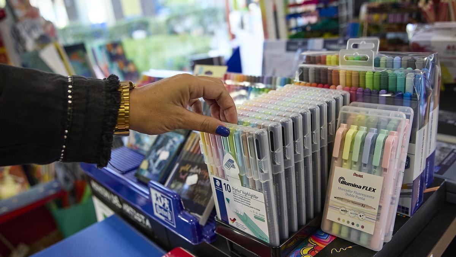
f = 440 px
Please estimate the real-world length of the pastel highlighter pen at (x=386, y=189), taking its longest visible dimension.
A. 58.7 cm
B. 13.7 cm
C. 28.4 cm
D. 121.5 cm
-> B. 13.7 cm
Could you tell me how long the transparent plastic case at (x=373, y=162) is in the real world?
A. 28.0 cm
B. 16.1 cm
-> B. 16.1 cm
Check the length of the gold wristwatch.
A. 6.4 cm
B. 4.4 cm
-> A. 6.4 cm
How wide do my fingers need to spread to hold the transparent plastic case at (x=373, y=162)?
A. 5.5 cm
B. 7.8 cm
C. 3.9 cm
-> B. 7.8 cm
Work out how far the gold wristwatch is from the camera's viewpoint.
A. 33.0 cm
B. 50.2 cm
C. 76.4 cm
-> B. 50.2 cm
